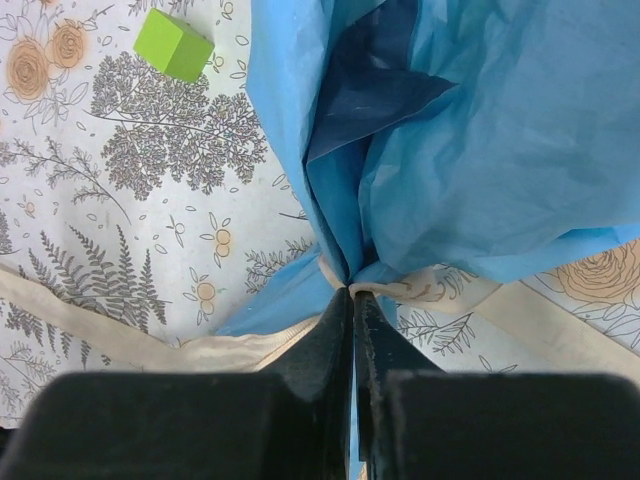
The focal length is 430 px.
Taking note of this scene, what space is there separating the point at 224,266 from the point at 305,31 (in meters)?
0.171

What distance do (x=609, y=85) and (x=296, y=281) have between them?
0.160 m

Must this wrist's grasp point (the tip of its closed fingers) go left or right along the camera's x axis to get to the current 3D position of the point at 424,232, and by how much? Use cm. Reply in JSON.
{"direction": "right", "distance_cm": 2.1}

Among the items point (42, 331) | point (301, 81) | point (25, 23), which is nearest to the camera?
point (301, 81)

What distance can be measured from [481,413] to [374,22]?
0.152m

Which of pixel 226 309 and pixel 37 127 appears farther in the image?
pixel 37 127

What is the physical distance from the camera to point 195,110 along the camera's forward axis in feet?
0.844

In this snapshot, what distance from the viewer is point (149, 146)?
27.4 cm

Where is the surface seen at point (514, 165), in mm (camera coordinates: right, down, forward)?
(57, -22, 122)

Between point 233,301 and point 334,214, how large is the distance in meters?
0.143

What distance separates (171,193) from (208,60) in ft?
0.265

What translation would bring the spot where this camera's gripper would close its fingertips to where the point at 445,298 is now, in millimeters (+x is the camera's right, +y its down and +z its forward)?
(50, 9, 60)

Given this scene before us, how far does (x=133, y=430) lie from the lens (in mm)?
32

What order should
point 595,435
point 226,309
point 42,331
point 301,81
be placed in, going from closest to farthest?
point 595,435 → point 301,81 → point 226,309 → point 42,331

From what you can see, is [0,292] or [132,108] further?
[0,292]

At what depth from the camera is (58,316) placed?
32.5 cm

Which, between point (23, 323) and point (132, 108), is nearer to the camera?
point (132, 108)

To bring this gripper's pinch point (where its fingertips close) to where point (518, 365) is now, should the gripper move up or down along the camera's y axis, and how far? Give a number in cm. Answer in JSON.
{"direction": "down", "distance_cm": 4.0}

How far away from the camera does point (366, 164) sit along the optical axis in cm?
14.7

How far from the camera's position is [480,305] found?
203mm

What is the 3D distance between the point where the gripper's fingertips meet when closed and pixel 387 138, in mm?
55

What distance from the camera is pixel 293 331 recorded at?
23.6cm

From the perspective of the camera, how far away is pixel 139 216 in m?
0.283

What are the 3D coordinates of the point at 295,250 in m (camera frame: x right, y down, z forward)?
(-0.013, 0.006, 0.241)

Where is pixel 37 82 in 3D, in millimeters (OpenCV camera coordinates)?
(-189, -106, 306)

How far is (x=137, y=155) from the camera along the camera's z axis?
278 millimetres

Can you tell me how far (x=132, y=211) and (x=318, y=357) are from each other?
0.773 feet
